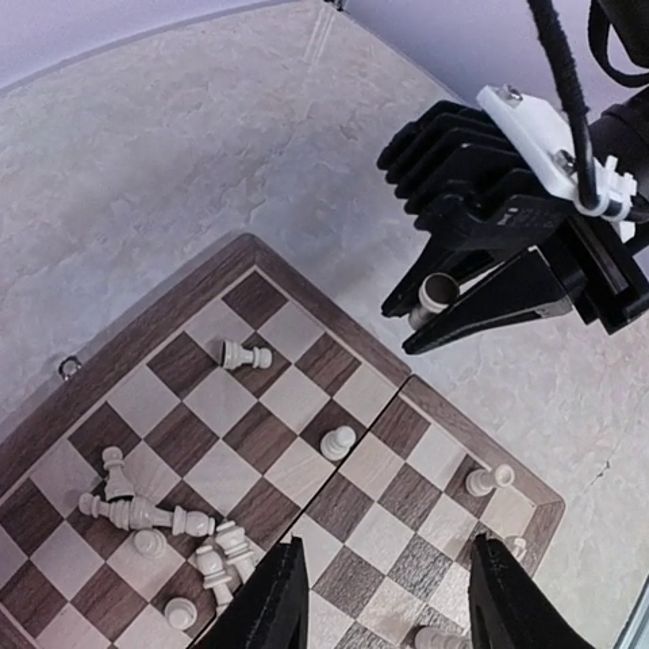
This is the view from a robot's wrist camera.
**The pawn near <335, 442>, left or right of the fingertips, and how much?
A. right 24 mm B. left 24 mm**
B. left 24 mm

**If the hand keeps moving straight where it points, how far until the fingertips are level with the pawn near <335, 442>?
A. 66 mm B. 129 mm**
B. 129 mm

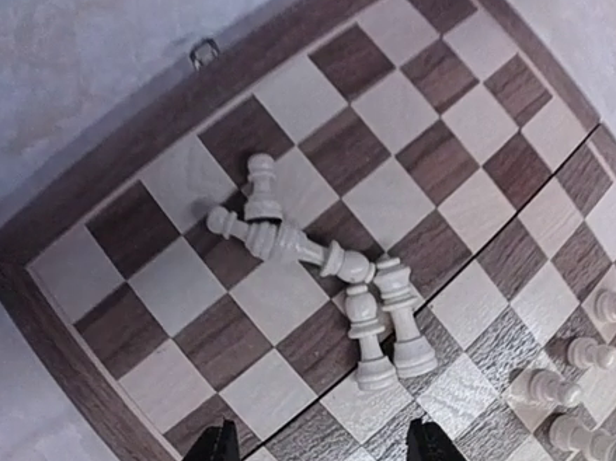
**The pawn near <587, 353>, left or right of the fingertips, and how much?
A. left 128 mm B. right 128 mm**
B. right 128 mm

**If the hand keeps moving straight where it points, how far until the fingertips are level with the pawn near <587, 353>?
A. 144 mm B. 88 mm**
B. 88 mm

